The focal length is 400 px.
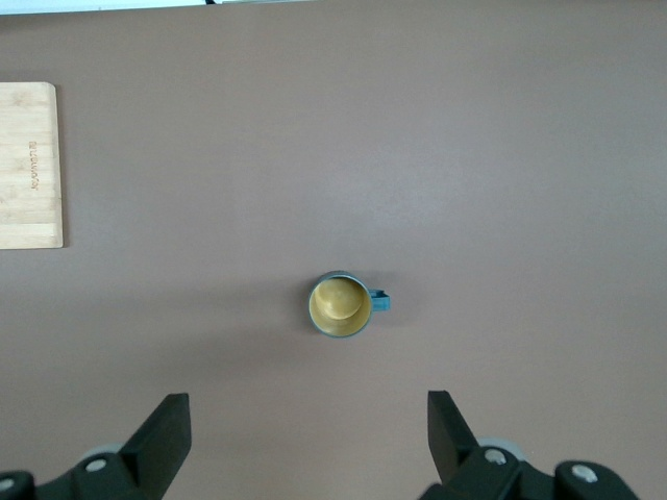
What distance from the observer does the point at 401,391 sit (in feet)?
2.011

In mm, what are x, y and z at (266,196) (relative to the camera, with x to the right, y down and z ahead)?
(-104, -82, 601)

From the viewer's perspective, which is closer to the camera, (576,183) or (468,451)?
(468,451)

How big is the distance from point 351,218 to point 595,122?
39.2 cm

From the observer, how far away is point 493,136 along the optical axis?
598 millimetres

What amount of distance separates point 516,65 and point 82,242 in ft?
2.299

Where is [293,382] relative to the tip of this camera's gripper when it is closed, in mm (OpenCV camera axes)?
(-54, 140, 448)

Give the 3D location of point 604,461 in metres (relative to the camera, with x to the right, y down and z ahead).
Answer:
(0.415, 0.325, 0.617)

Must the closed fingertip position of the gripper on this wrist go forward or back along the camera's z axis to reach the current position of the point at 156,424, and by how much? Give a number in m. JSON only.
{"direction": "back", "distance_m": 0.039}

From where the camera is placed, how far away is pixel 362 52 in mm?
593

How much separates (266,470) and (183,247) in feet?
1.195

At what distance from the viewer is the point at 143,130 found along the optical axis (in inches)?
23.49

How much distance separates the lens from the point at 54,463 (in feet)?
2.015

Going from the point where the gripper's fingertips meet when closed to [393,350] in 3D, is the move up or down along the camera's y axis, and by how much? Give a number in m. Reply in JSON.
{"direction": "down", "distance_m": 0.090}

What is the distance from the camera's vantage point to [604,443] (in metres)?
0.616

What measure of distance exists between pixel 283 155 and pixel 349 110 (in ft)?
0.386

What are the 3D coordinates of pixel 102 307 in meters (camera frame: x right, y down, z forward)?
(-0.354, 0.085, 0.607)

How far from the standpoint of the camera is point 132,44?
1.943 ft

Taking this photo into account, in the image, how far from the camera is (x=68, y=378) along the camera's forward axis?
2.003 ft

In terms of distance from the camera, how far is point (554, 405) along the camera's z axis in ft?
2.014

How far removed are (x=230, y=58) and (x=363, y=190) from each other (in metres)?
0.276

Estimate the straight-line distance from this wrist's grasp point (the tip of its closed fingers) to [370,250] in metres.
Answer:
0.449

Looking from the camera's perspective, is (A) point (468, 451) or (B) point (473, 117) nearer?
(A) point (468, 451)

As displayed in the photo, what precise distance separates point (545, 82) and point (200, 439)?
74.9cm
